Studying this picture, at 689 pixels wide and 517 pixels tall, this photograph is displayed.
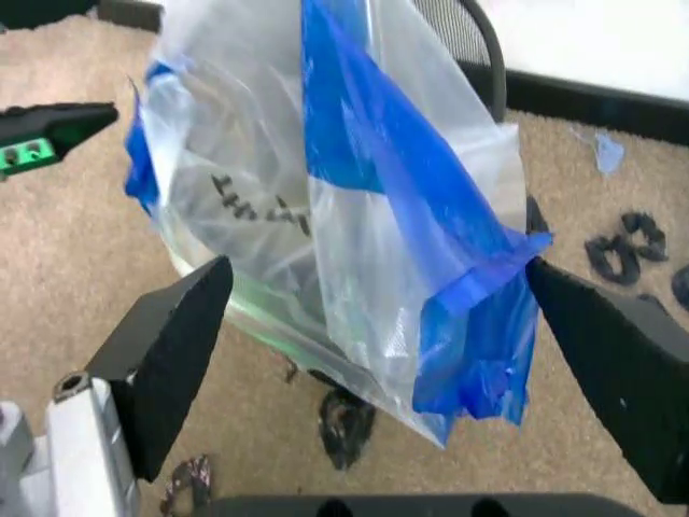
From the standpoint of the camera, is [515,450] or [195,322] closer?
[195,322]

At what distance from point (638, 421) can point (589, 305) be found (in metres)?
0.02

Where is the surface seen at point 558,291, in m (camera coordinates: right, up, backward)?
(0.066, -0.007, -0.105)

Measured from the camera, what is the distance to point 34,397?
0.44m

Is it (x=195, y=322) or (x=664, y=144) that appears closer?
(x=195, y=322)

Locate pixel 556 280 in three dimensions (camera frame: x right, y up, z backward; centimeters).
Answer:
(6.5, -0.4, -10.6)

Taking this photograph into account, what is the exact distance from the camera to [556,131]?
52.5 centimetres

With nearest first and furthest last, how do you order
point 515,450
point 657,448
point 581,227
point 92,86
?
1. point 657,448
2. point 515,450
3. point 581,227
4. point 92,86

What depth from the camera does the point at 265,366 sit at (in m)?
0.43

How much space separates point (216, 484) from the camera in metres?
0.39

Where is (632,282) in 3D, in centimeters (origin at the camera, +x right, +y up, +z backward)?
(36.0, -2.0, -42.9)

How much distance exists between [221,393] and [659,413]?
1.391 feet

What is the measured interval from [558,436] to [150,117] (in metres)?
0.44

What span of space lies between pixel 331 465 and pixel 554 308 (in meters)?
0.33

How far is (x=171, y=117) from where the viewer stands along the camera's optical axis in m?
0.20

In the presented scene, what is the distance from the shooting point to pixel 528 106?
535mm

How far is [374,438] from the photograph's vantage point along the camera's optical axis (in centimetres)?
39.2

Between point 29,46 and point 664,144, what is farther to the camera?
point 29,46

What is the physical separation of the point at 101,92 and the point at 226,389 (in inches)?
21.55

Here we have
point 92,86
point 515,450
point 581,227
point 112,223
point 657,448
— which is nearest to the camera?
point 657,448

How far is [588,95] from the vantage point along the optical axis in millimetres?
494

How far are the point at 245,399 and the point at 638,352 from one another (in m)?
0.40

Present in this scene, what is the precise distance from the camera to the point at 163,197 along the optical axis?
0.654 ft
